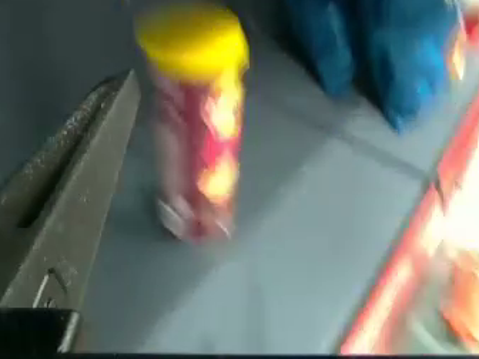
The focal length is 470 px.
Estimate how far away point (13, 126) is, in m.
0.32
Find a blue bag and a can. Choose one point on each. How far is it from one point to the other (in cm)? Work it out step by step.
Blue bag: at (412, 36), depth ≈ 47.6 cm
Can: at (190, 34), depth ≈ 27.7 cm
Difference in the image plane ≈ 18.8 cm
Depth difference = 47.6 - 27.7 = 19.9 cm
Straight-line distance = sqrt(difference in the image plane^2 + depth difference^2) = sqrt(18.8^2 + 19.9^2) = 27.4 cm
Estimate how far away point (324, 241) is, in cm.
42.2
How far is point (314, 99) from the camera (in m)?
0.57
